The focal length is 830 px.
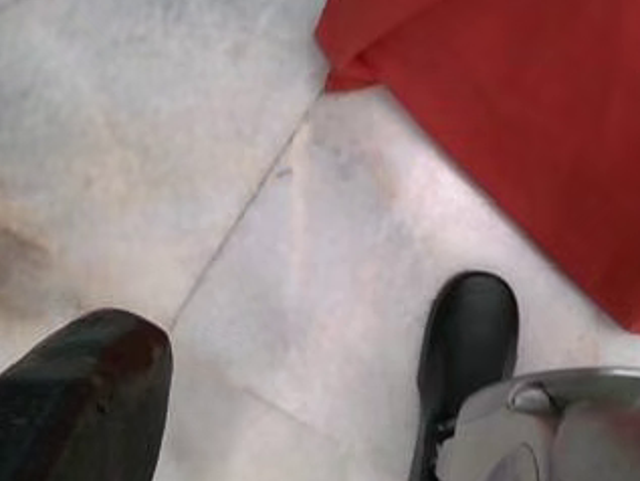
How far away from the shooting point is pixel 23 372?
79 mm

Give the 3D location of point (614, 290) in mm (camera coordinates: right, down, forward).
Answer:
(210, 35, 562)

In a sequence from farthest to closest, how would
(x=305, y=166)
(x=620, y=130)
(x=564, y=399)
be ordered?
(x=305, y=166) > (x=620, y=130) > (x=564, y=399)

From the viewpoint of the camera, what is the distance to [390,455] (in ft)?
2.01

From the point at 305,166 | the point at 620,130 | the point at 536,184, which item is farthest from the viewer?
the point at 305,166

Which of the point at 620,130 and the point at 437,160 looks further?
the point at 437,160

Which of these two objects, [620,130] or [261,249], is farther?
[261,249]

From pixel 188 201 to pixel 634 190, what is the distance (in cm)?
32.4

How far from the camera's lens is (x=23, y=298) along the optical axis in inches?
25.24

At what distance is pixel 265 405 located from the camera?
621mm

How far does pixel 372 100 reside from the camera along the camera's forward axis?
24.23 inches

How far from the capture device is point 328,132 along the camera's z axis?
0.62m

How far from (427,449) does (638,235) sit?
21.1 centimetres

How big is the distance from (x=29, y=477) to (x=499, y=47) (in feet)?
1.52

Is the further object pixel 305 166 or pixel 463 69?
pixel 305 166

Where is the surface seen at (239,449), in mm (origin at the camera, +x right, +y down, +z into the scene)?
(-62, 162, 623)

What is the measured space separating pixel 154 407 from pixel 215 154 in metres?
0.54

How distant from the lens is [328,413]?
617mm

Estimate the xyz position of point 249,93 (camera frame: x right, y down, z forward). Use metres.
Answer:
(-0.053, -0.109, 0.625)

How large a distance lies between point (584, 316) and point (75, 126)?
413 millimetres

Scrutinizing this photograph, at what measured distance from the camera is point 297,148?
62.1 centimetres

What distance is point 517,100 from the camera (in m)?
0.51

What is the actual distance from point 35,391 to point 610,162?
1.536 feet
